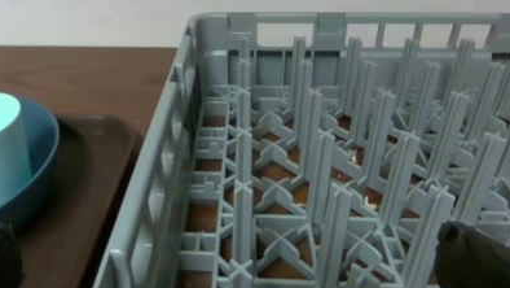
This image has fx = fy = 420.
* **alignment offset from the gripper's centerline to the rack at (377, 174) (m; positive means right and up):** 0.134, -0.129
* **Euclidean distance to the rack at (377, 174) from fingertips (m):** 0.297
